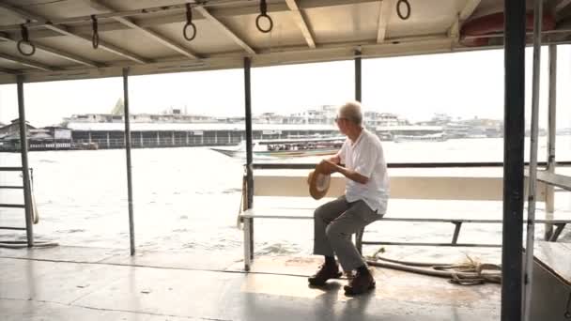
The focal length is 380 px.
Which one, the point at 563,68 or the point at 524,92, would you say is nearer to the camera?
the point at 524,92

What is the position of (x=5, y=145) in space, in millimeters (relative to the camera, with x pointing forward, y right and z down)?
(5957, -4398, -228)

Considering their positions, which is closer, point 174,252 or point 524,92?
point 524,92

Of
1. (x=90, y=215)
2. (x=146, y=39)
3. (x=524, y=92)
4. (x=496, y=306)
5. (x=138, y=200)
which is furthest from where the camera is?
(x=138, y=200)

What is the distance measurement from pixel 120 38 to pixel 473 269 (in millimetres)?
4062

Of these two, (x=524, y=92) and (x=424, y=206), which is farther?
(x=424, y=206)

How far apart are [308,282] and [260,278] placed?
0.48 m

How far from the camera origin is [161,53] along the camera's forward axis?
4.23m

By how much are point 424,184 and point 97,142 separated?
16.9 metres

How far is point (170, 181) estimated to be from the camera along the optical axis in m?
16.0

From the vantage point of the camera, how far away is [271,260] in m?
4.23

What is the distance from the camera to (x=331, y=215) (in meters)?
3.47

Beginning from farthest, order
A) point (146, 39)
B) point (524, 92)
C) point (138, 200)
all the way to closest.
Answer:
1. point (138, 200)
2. point (146, 39)
3. point (524, 92)

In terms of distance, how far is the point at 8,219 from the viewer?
782 centimetres

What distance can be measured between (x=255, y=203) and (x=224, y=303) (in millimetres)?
1547

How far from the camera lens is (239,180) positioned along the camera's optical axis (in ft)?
54.5

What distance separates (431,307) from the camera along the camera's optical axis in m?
2.96

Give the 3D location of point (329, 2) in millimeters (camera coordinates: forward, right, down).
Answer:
(2877, 331, -1199)

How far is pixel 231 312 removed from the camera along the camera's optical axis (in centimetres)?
294

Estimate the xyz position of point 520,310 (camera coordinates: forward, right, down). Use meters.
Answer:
(1.72, 1.06, 0.68)

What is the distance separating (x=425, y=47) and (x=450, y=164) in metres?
1.20

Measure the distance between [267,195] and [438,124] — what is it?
2145mm

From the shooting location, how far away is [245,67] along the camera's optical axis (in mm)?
4164
